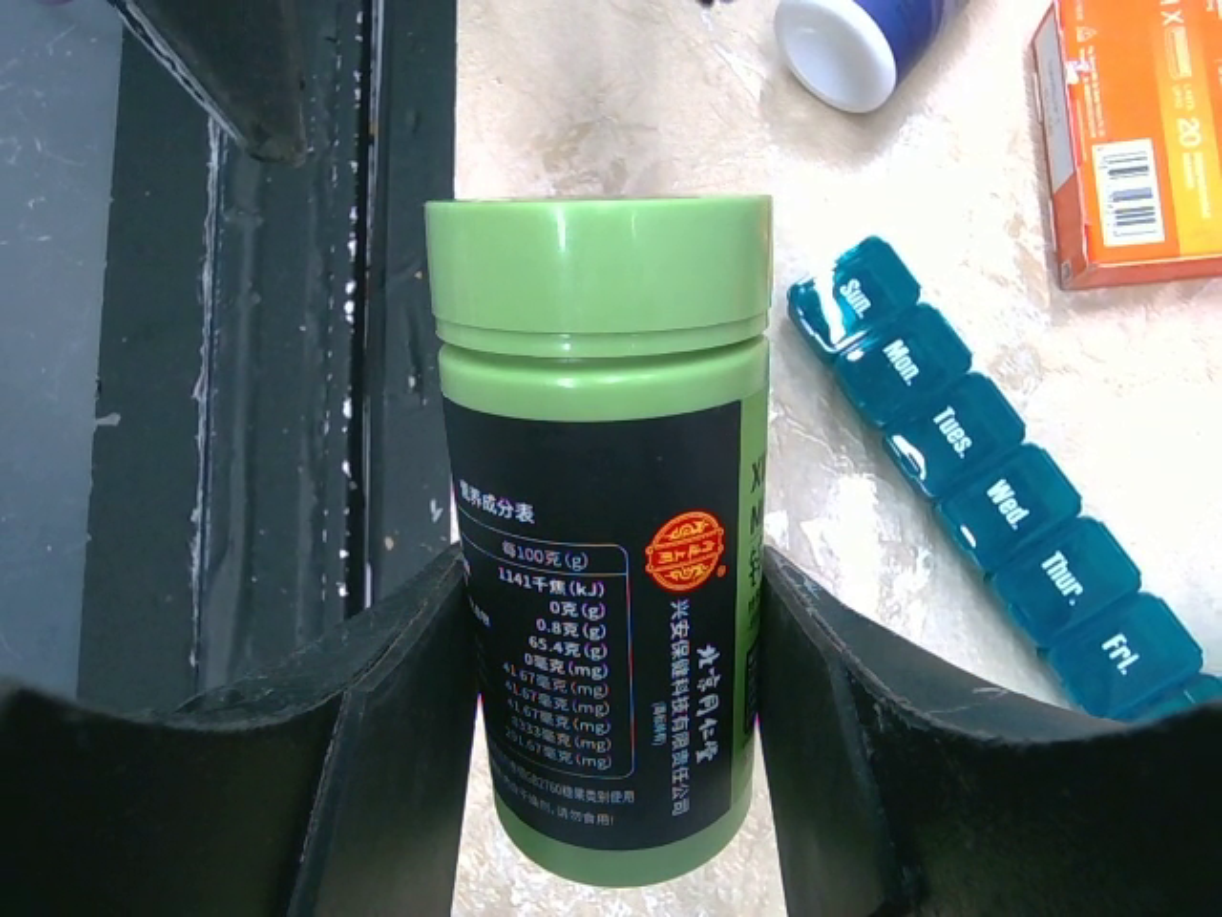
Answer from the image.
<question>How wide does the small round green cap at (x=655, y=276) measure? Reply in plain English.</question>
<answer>The width of the small round green cap at (x=655, y=276) is 0.7 inches.</answer>
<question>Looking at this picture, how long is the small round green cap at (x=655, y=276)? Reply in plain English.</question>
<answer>The overall length of the small round green cap at (x=655, y=276) works out to 1.8 inches.</answer>
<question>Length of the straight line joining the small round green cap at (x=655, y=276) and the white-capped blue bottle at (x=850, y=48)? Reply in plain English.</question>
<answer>The 3D distance between the small round green cap at (x=655, y=276) and the white-capped blue bottle at (x=850, y=48) comes to 8.3 inches.</answer>
